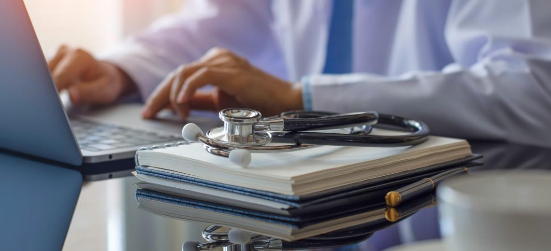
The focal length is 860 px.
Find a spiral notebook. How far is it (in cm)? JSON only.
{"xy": [303, 165], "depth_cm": 58.3}
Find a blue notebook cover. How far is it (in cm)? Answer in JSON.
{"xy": [326, 196], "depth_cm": 56.2}
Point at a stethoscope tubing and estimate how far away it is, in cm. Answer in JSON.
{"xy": [361, 140], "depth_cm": 62.1}
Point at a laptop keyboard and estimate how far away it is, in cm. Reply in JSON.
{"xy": [114, 136], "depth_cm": 85.0}
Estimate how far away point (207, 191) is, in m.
0.593
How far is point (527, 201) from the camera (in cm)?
38.7
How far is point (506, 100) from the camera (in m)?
0.984
